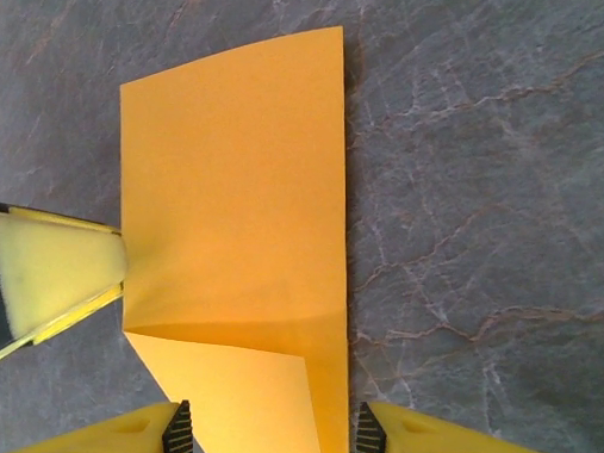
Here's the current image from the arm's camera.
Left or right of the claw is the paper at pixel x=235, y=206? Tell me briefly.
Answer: The paper at pixel x=235, y=206 lies to the gripper's left.
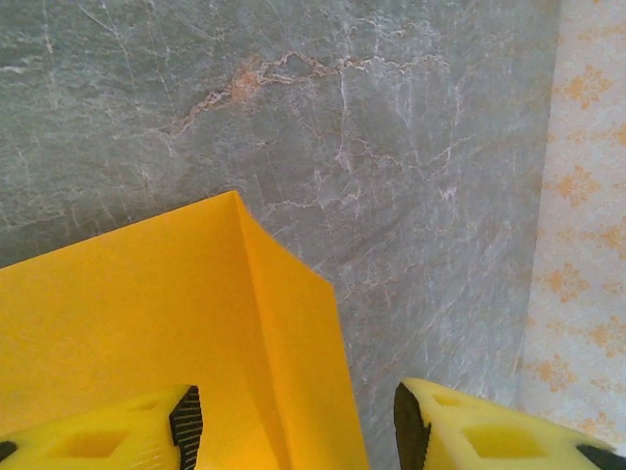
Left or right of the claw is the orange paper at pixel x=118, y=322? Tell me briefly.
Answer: The orange paper at pixel x=118, y=322 lies to the gripper's left.
